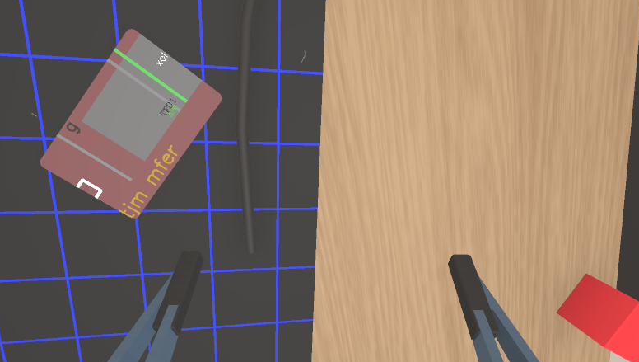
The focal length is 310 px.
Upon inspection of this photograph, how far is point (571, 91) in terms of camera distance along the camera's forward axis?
204mm

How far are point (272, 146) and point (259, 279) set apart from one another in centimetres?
8.5

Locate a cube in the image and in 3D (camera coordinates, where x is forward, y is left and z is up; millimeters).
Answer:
[613,319], at (214, -202, -95)

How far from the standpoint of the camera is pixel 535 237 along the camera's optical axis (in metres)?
0.228

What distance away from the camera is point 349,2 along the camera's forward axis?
171mm

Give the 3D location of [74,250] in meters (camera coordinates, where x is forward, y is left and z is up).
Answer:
(0.178, 0.138, -0.039)

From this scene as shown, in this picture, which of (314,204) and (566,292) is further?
(566,292)

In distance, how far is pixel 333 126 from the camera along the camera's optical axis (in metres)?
0.185

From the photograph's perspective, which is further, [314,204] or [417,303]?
[417,303]

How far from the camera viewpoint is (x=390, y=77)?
0.184 m

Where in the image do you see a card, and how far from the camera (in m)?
(131,125), 0.167 m

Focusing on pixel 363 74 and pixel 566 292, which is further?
pixel 566 292

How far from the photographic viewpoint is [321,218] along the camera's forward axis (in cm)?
19.8

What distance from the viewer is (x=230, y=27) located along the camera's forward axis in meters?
0.164

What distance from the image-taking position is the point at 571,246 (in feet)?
0.771

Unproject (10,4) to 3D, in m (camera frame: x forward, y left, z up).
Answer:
(0.147, 0.143, 0.082)

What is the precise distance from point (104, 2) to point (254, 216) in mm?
131

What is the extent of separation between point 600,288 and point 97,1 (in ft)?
1.188

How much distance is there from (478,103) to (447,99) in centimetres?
2.1
